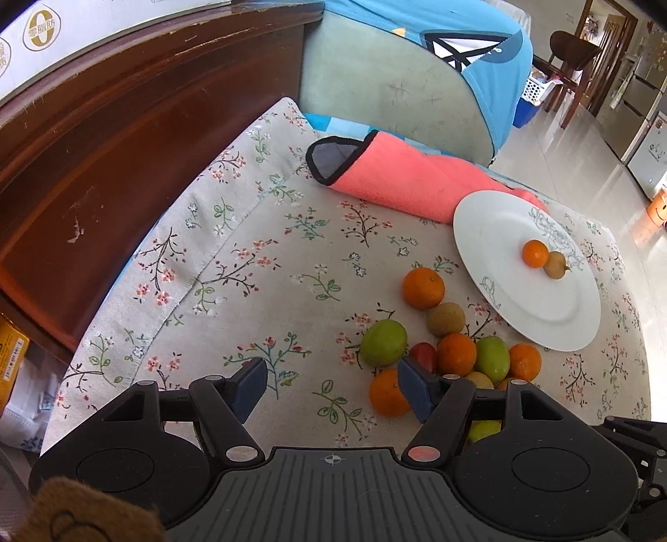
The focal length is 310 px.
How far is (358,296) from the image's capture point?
241 millimetres

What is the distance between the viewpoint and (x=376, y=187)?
29.2 centimetres

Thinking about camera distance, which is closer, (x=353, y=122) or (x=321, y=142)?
(x=321, y=142)

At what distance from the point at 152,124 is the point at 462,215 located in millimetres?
291

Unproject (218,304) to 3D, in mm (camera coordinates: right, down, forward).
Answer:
(-88, 12, 225)

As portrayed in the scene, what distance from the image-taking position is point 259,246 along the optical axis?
10.20 inches

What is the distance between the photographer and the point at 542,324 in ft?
0.78

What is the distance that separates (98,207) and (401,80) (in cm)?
39.8

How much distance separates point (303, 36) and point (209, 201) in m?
0.31

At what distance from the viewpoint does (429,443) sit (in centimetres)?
6.3

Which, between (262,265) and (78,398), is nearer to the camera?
(78,398)

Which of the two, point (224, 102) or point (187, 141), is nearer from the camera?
point (187, 141)

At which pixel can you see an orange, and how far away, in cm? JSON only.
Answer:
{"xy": [387, 394], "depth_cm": 18.2}

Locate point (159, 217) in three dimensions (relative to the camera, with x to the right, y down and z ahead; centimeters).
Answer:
(-14.8, -6.0, 23.0)

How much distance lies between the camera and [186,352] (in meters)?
0.20

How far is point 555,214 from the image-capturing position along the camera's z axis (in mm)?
366

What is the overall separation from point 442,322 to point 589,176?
1.95 m

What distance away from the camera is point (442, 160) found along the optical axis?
0.34 meters
